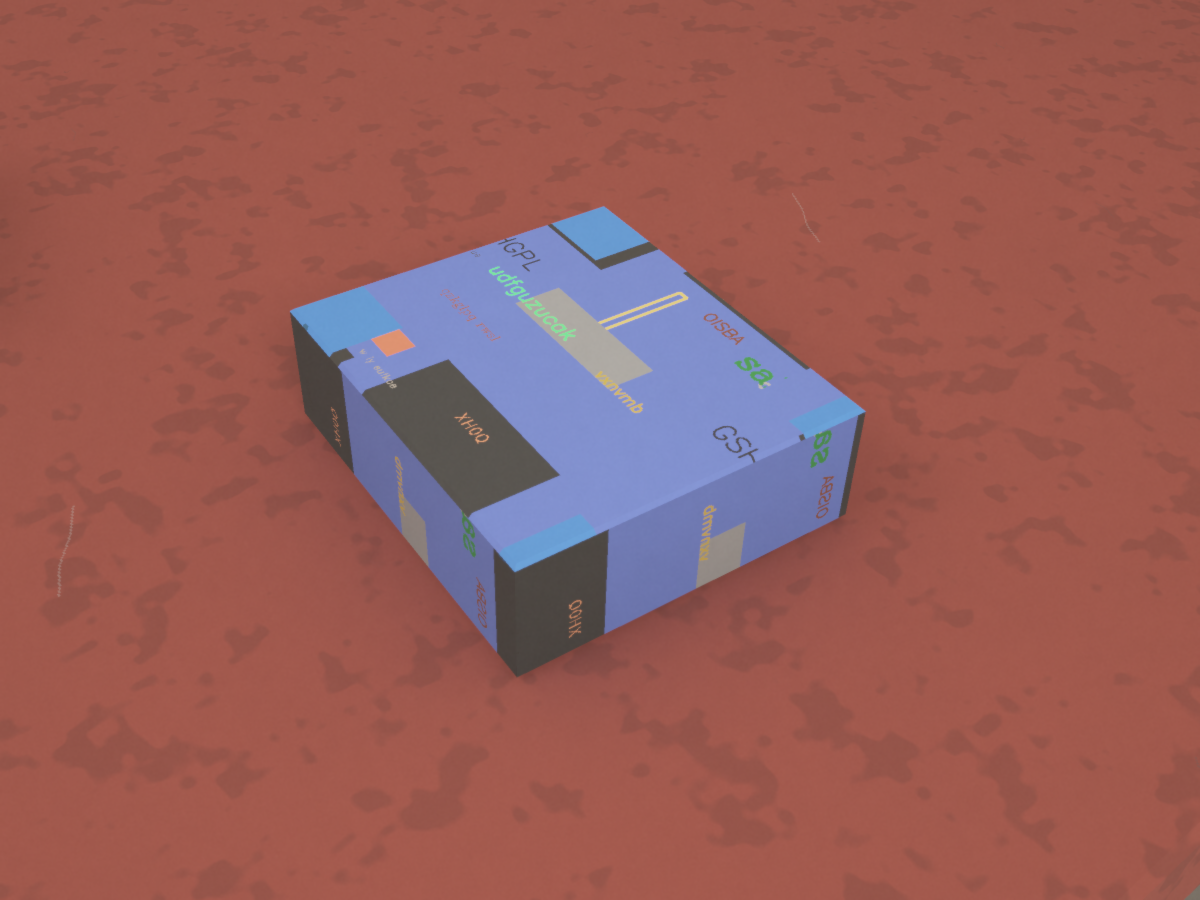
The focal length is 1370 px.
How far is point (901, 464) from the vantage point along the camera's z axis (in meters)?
0.278

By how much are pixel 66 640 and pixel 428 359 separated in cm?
8.1

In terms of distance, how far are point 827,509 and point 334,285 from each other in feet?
0.433

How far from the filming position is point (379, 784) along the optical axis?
21.7cm

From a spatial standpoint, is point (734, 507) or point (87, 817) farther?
point (734, 507)

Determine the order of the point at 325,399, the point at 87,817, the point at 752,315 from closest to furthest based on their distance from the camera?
1. the point at 87,817
2. the point at 325,399
3. the point at 752,315

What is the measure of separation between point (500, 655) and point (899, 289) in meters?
0.147

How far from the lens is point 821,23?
44.2 cm

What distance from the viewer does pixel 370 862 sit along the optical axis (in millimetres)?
206

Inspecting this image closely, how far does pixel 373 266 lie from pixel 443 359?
0.266 feet

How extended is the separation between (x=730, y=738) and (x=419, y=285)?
111mm

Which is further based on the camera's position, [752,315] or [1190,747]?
[752,315]

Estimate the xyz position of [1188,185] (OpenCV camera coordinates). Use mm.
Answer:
(158, -71, 368)

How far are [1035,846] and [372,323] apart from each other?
0.492 feet

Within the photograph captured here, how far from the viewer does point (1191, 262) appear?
33.9 cm

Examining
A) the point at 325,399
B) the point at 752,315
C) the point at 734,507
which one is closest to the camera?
the point at 734,507

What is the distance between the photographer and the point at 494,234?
340 millimetres

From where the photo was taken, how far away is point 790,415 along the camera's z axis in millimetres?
246

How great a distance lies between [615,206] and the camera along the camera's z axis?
352mm

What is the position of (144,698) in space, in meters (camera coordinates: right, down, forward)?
(-0.076, 0.042, 0.228)

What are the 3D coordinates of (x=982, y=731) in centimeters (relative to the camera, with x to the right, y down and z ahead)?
(6.4, 4.7, 22.8)

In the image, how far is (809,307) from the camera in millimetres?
320
